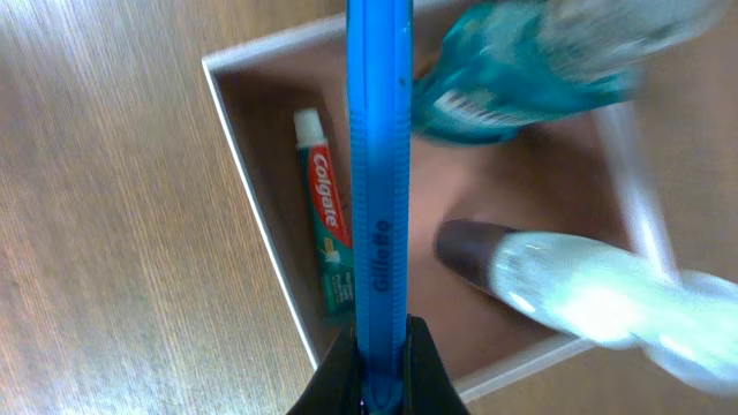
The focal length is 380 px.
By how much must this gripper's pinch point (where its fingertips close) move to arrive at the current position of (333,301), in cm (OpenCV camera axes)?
(-2.2, 3.1, 16.3)

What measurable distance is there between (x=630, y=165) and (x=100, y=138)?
0.393 metres

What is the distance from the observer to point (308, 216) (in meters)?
0.260

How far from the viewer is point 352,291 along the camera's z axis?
0.844 feet

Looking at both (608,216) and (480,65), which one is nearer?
(480,65)

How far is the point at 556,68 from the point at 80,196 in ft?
0.927

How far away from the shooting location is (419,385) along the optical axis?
0.208 feet

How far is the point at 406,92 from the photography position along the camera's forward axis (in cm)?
6.3

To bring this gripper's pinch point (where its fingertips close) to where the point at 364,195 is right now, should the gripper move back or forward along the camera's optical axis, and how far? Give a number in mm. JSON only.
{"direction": "back", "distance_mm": 27}

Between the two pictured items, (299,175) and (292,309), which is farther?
(299,175)

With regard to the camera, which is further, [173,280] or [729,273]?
[729,273]

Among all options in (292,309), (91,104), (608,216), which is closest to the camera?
(292,309)

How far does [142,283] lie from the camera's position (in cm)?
25.0

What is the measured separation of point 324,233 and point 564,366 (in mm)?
220

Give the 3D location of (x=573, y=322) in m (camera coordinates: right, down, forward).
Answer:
(0.092, 0.051, 0.164)

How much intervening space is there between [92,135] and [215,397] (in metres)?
0.195

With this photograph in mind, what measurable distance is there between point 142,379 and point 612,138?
39.3 cm

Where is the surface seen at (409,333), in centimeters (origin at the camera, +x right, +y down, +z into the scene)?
(1.0, 2.8, 8.3)

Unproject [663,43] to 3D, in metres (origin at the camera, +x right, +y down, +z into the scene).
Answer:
(0.085, -0.047, 0.106)

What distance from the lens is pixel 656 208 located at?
0.305 m

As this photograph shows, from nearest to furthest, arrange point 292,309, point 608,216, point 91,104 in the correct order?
1. point 292,309
2. point 91,104
3. point 608,216

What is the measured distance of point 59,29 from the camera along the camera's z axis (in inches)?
9.41

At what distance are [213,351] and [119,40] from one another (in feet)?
0.713

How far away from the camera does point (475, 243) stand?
212 mm

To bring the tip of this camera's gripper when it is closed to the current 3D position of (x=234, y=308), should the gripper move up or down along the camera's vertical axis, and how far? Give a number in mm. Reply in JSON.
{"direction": "down", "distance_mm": 36}

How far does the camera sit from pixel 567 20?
119 millimetres

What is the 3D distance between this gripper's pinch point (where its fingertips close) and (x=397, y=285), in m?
0.030
